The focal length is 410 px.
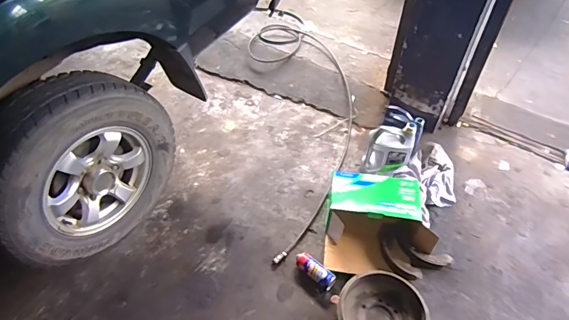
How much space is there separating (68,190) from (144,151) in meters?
0.298

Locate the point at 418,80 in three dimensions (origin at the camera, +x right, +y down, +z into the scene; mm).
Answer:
(683, -404, 2131)

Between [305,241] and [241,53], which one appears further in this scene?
[241,53]

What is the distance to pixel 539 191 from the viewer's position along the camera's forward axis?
207.0 cm

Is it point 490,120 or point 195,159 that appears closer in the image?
point 195,159

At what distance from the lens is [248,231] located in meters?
1.895

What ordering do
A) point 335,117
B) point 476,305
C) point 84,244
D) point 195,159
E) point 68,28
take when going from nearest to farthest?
point 68,28, point 84,244, point 476,305, point 195,159, point 335,117

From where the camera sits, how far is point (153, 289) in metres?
1.697

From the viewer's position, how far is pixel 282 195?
2035 mm

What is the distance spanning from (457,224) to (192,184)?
4.149ft

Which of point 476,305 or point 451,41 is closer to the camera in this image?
point 476,305

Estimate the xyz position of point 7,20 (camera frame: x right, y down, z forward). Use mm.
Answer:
(-652, -328, 951)

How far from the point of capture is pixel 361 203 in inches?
67.66

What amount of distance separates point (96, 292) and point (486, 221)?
1.720 meters

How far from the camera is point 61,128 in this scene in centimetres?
118.9

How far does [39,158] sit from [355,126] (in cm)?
161.2

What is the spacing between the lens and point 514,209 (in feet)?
6.639

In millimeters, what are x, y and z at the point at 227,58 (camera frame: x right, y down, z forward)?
(-369, -658, 2674)

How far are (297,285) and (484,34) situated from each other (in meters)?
1.387

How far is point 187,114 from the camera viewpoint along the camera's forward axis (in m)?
2.415

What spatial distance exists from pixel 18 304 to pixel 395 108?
193.8cm

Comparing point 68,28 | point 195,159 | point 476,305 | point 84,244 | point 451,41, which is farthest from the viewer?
point 195,159

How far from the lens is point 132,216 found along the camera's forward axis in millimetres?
1623
